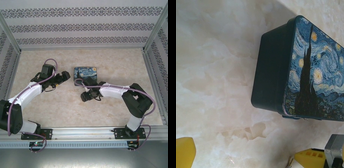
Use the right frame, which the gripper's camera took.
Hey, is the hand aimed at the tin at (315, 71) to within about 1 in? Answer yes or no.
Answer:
No
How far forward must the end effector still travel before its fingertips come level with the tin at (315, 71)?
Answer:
Around 5.2 in
